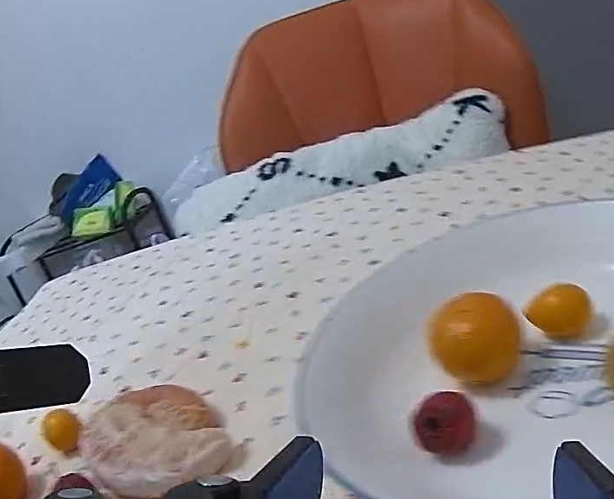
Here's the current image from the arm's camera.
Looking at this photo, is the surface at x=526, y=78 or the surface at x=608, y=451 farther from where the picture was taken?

surface at x=526, y=78

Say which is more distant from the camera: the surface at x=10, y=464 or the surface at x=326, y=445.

surface at x=10, y=464

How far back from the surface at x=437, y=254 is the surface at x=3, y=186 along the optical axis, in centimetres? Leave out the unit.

201.2

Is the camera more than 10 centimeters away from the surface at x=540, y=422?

yep

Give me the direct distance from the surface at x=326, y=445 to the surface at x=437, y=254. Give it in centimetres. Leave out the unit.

13.3

